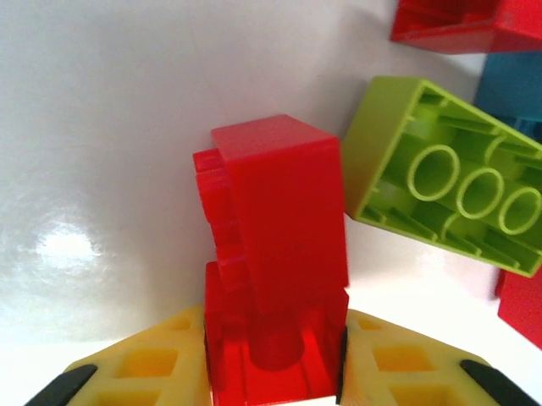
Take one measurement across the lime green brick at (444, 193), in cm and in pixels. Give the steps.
Real size ≈ 3.2 cm
Opposite edges: (428, 243), (474, 107)
Size in pixels = √((474 - 428)² + (243 - 107)²) = 144 px
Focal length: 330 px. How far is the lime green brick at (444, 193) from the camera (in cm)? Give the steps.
Distance = focal length × real size / size in pixels = 330 × 3.2 / 144 = 7.3 cm
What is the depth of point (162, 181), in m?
0.081
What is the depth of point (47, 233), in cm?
7.8
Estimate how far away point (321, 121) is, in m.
0.085
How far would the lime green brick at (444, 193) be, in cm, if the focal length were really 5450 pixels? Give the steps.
Distance = focal length × real size / size in pixels = 5450 × 3.2 / 144 = 121.1 cm
